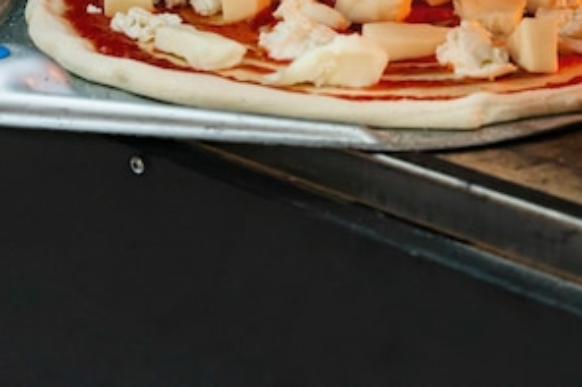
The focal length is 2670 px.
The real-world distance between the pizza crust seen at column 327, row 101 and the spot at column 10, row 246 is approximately 204 mm.
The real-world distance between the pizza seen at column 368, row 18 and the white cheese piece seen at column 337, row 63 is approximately 81 mm.
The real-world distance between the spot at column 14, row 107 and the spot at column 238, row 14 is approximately 141 mm.
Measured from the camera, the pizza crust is 1163 mm away.
